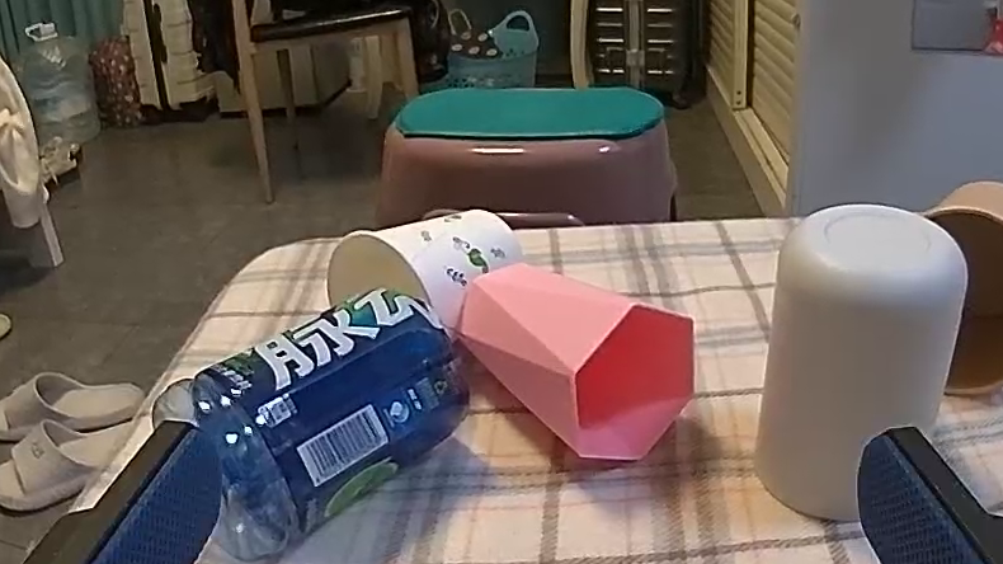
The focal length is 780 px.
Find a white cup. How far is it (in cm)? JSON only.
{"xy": [428, 259], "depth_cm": 34.9}
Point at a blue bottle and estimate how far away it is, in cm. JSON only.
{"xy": [315, 414], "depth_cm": 25.5}
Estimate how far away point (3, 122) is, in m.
1.382
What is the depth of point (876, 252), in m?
0.241
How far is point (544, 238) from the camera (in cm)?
49.1
